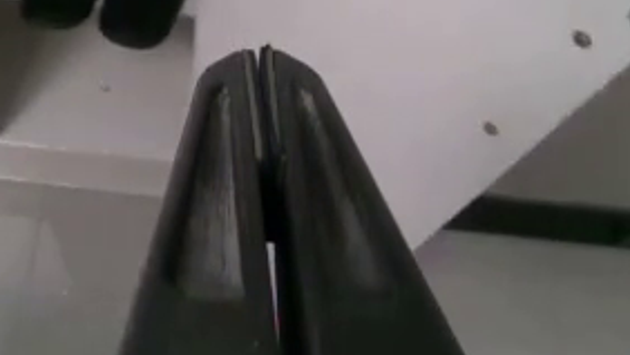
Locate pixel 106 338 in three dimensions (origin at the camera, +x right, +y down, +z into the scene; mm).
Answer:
(-265, 202, 912)

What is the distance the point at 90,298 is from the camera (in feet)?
3.052

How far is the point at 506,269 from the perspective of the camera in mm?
1070

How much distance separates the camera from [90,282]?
36.90 inches

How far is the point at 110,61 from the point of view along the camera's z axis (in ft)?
3.009

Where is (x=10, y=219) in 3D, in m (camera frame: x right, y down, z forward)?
(-0.409, 0.058, 0.938)

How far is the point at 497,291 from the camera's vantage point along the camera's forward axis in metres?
1.050

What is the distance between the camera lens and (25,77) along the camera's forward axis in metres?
0.901

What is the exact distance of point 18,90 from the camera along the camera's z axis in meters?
0.892

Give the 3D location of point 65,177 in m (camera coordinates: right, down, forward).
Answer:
(-0.343, 0.000, 0.971)

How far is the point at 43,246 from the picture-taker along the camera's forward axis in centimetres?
94.0

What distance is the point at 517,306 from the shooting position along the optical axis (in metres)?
1.044
